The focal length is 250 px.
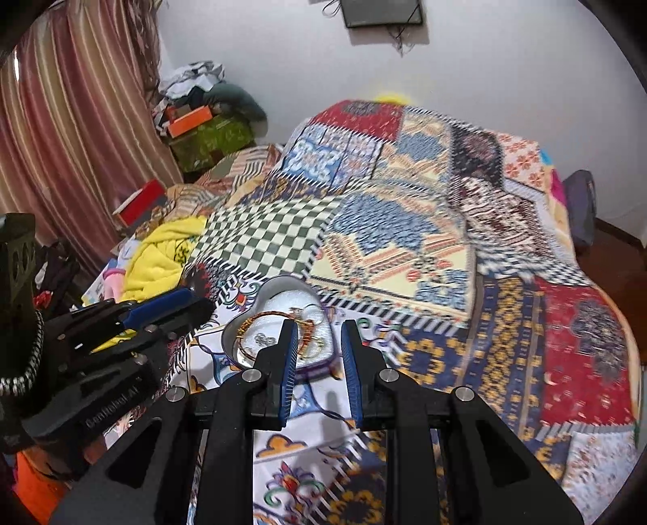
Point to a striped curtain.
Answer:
(61, 133)

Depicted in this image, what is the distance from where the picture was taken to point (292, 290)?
24.3 centimetres

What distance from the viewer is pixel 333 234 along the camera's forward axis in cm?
28.2

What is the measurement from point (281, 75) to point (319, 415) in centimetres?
167.8

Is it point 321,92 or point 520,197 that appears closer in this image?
point 520,197

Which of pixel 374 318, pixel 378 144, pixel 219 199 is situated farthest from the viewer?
pixel 219 199

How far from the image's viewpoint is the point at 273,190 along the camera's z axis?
20.65 inches

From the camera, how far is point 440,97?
96.3cm

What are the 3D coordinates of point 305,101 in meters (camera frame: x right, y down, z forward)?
(-0.061, -1.034, 1.307)

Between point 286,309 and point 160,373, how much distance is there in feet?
0.500

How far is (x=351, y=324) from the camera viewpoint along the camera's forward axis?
0.370 ft

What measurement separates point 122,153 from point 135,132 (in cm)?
17.2

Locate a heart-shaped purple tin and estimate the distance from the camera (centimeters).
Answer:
(283, 285), 24.5 centimeters

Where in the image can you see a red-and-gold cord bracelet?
(259, 317)

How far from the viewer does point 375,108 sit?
1.962 ft

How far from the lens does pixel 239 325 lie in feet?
0.717

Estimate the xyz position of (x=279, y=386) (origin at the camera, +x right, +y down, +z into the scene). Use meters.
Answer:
(-0.012, 0.039, 0.074)

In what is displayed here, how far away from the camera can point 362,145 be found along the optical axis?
0.561 m

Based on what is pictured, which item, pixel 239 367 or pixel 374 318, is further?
pixel 374 318

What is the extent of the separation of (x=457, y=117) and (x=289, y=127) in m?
1.080
